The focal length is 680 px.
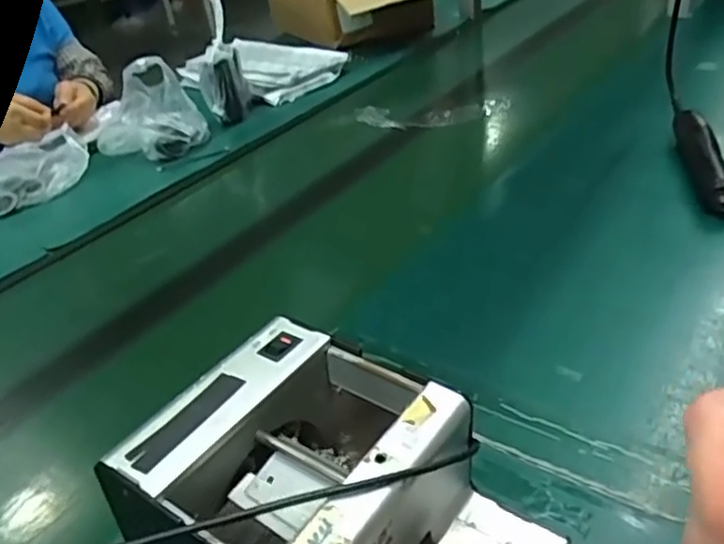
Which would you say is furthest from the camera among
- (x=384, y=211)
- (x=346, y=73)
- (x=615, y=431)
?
(x=346, y=73)

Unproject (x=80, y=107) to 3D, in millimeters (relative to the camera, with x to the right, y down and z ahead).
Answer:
(-477, -279, 1153)

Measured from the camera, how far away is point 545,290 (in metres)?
1.150

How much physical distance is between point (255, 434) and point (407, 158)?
2.514ft

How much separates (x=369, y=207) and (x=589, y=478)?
2.368 ft

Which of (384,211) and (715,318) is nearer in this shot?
(715,318)

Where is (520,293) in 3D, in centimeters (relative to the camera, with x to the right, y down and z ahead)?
(27.2, 3.6, 117.0)

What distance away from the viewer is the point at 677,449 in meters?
0.467

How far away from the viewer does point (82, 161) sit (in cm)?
97.3

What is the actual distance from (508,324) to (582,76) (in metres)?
0.825

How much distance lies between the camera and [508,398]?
51.2 cm

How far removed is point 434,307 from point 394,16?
1.994ft

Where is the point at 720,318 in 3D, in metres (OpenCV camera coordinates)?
(0.301, 0.039, 0.572)

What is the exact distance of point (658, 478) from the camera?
1.454 ft

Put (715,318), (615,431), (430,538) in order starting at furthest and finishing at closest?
(715,318) → (615,431) → (430,538)

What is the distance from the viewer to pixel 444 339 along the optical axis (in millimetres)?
1229

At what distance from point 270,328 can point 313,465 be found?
8.5 cm

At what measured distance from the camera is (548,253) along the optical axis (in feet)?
3.617

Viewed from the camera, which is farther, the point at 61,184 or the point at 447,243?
the point at 447,243

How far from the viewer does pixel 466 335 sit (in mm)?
1219

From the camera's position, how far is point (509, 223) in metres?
1.086

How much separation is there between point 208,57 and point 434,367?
748mm

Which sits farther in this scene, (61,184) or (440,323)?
(440,323)
